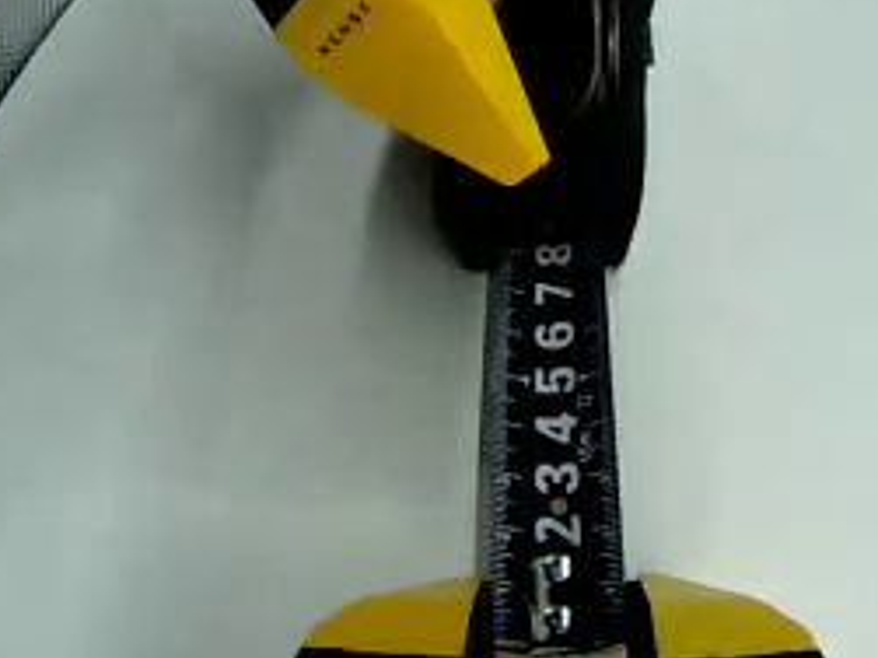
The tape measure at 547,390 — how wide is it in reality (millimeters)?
23mm
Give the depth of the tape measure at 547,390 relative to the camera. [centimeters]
13.2cm
